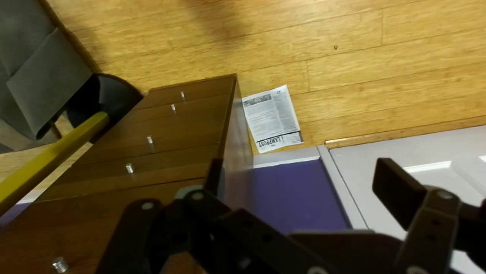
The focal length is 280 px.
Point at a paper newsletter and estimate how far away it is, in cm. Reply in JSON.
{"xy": [272, 119], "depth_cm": 125.2}
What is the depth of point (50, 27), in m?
1.057
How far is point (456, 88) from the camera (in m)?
1.191
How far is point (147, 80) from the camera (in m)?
1.185
